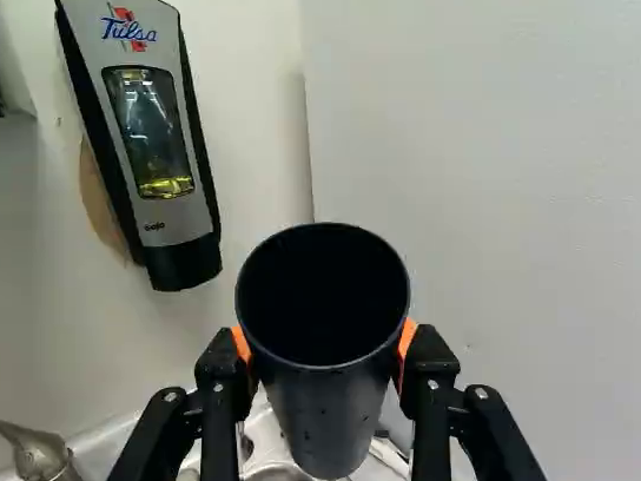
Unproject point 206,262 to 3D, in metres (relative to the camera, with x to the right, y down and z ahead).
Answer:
(-0.145, 0.029, 0.359)

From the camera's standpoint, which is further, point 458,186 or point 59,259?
point 59,259

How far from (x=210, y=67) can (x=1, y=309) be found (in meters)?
0.392

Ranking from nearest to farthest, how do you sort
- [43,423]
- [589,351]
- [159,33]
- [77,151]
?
[589,351] → [159,33] → [77,151] → [43,423]

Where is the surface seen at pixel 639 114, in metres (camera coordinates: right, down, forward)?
(0.195, -0.077, 0.169)

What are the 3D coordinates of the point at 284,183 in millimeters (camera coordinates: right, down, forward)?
(-62, -98, 501)

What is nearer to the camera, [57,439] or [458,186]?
[458,186]

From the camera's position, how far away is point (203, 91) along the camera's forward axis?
39.1 cm

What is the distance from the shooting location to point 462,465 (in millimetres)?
342

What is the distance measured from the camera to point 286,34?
435 mm

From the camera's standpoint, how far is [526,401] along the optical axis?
0.847 ft

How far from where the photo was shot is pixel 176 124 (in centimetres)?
30.5

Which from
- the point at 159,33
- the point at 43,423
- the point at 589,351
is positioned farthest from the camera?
the point at 43,423

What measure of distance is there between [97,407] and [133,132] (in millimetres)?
408

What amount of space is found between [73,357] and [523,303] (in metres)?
0.548

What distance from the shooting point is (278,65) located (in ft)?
1.448

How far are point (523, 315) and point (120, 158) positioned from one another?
41.0 centimetres

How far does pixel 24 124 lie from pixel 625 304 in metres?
0.571

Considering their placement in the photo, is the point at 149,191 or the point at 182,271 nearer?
the point at 149,191

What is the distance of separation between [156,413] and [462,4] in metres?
0.342

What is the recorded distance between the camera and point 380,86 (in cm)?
31.7

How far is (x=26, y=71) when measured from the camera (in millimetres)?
297

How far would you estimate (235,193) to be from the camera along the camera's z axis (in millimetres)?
453
